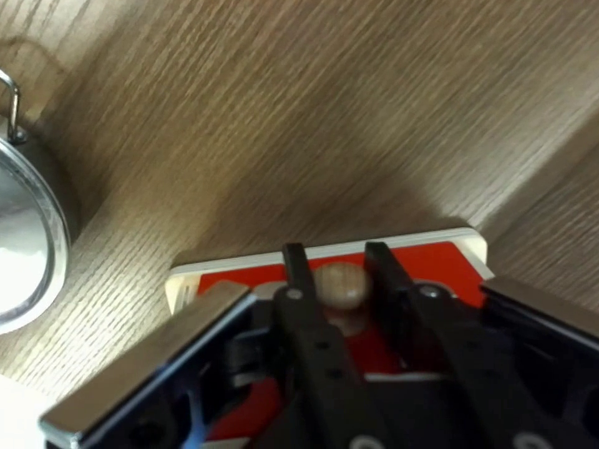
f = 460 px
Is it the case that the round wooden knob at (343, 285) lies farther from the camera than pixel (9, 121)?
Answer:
No
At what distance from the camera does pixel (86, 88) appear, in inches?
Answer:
Roughly 7.0 in
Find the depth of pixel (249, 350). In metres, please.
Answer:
Roughly 0.117 m
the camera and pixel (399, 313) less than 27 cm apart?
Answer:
Yes
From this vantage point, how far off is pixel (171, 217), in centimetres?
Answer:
Roughly 20.6 cm
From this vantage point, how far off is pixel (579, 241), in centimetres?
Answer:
Roughly 21.8 cm
